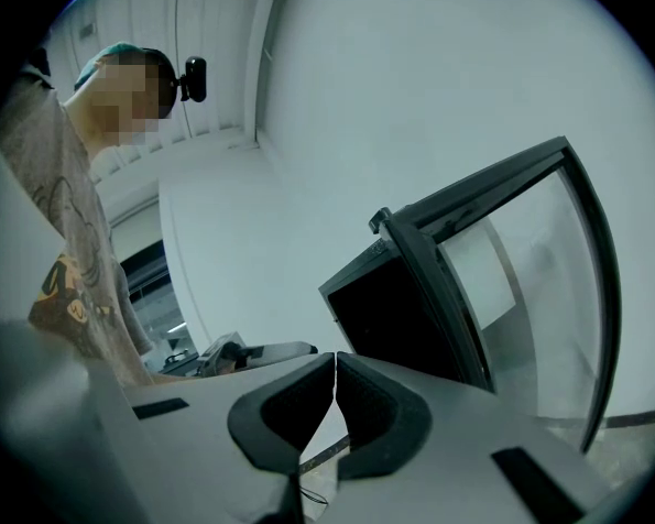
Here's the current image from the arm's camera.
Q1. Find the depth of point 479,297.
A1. ~5.2 in

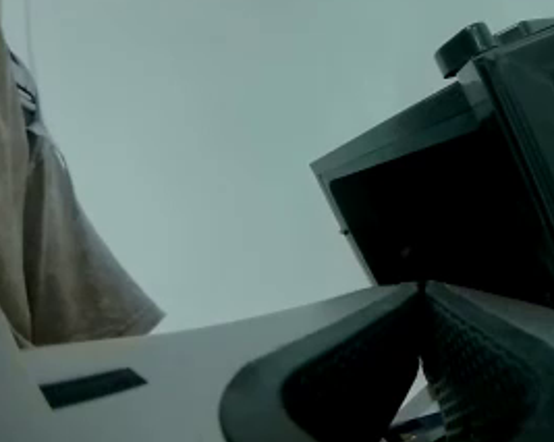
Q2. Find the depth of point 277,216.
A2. ~42.1 in

